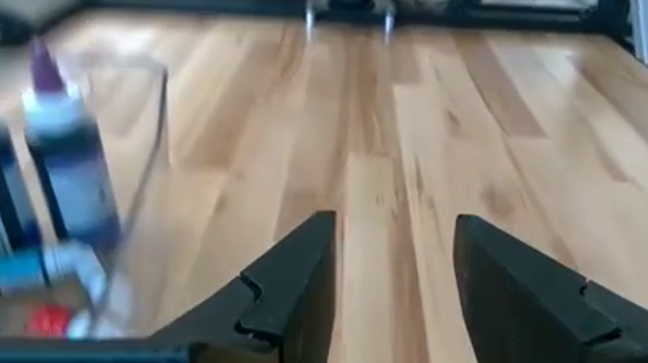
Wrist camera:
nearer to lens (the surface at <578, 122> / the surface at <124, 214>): the surface at <124, 214>
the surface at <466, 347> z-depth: 26.5 cm
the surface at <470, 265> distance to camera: 9.4 cm
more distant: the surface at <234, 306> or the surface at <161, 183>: the surface at <161, 183>
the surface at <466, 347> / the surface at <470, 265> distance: 19.0 cm
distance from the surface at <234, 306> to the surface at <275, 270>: 1.2 cm
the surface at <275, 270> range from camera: 7.8 cm
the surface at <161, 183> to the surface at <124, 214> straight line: 4.0 cm
